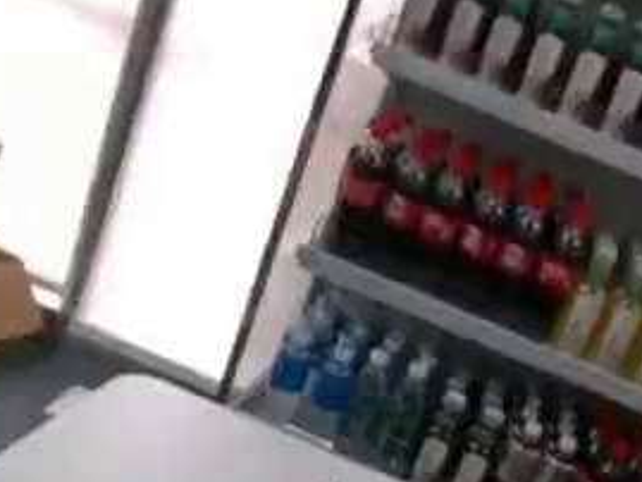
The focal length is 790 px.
Between the point at x=75, y=440 and the point at x=110, y=84, what's the distance (cm)?
174 centimeters
What's the straight distance from the point at x=132, y=15 over to the point at x=497, y=25 (cm)?
110 centimeters
Guess how far the point at x=342, y=378 is from the lens. Answer in cm.
136 centimeters
The point at x=110, y=84 and the point at x=626, y=215: which one is nearer to the camera?
the point at x=626, y=215
